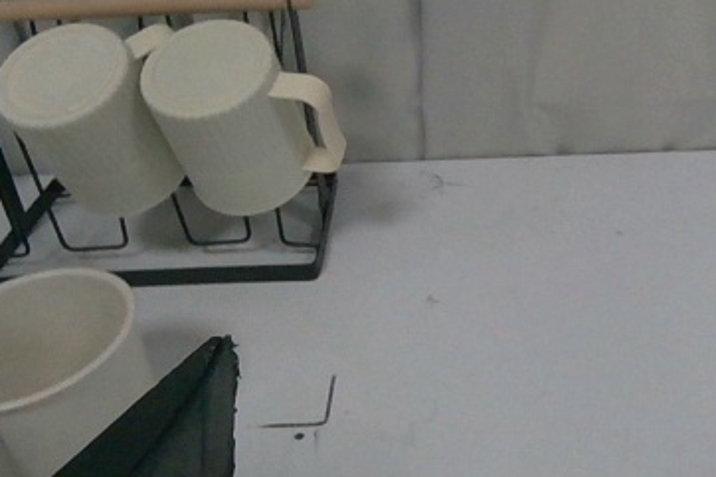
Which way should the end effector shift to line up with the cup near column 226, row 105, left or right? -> left
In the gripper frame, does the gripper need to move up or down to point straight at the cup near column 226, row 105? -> down
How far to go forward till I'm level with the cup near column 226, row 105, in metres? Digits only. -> 0.307
